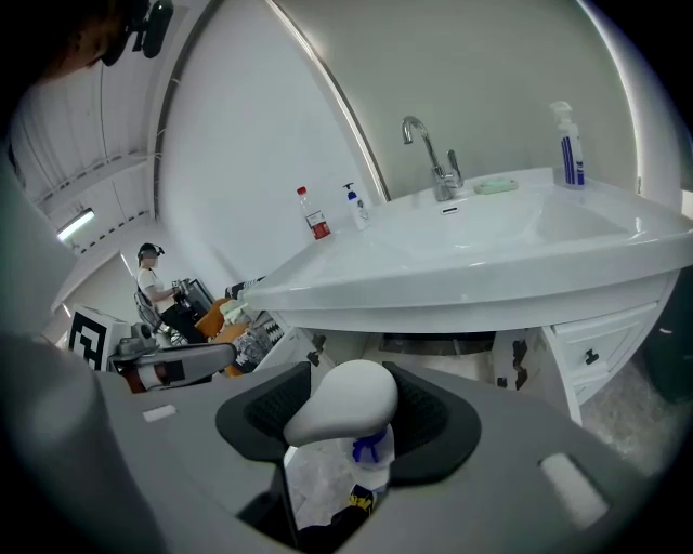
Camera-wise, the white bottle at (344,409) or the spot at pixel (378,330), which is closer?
The white bottle at (344,409)
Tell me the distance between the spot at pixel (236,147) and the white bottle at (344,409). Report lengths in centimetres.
Approximately 120.8 cm
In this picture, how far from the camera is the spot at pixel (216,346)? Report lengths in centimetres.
Approximately 14.6 cm
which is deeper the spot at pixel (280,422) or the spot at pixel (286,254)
The spot at pixel (286,254)
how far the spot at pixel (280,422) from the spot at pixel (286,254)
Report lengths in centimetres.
Approximately 102.2 cm
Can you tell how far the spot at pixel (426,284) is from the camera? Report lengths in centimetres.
Approximately 15.7 cm
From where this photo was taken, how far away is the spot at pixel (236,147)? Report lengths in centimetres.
Approximately 68.4 cm
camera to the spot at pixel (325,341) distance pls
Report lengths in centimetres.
Approximately 56.2 cm
